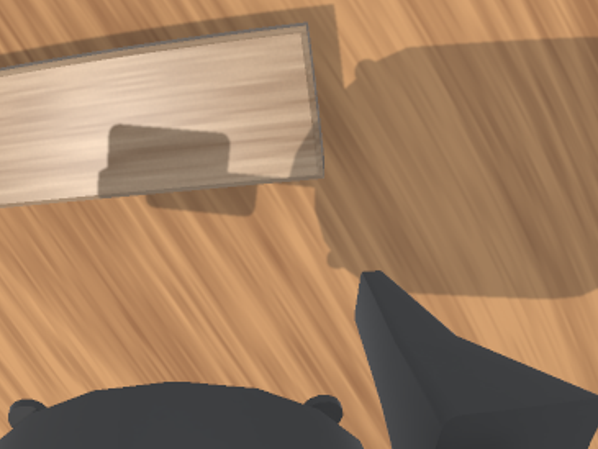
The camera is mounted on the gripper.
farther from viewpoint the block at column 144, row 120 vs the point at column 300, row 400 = point at column 300, row 400
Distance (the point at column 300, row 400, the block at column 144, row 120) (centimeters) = 9.4
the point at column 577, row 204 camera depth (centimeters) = 17.6
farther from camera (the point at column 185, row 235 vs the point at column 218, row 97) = point at column 185, row 235
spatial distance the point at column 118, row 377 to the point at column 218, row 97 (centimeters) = 9.5
